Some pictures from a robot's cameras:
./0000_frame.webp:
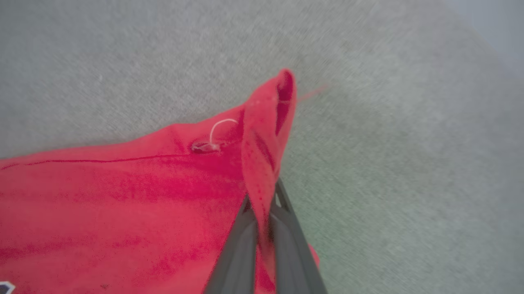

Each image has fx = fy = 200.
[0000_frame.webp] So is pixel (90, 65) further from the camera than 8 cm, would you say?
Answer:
Yes.
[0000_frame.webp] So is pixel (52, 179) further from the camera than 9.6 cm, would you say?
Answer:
Yes.
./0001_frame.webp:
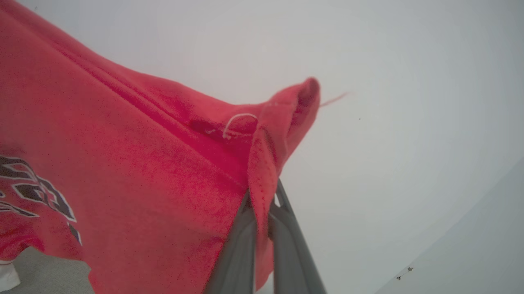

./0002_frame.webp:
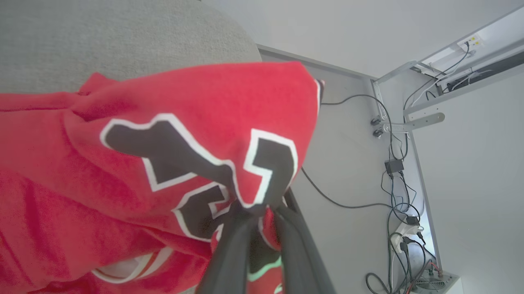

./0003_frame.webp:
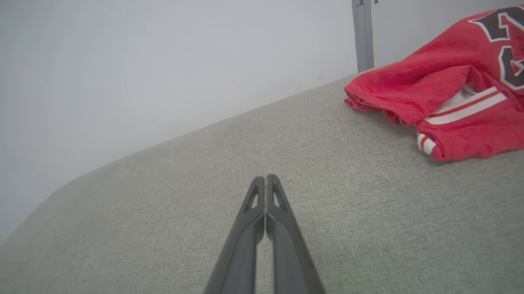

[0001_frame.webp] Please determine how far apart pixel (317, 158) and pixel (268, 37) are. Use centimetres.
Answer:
26.0 cm.
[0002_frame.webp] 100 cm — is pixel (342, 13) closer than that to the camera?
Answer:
Yes.
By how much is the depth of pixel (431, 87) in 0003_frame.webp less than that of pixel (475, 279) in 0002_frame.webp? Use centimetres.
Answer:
50.0 cm.
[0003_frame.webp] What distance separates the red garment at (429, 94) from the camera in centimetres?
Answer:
20.5 cm.
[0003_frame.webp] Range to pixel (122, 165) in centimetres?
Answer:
46.3 cm.
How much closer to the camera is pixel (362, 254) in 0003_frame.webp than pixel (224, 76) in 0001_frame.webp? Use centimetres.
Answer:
23.6 cm.
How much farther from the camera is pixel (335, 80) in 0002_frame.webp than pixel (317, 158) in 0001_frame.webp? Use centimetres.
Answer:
45.4 cm.
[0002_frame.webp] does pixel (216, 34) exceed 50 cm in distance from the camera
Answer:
No.
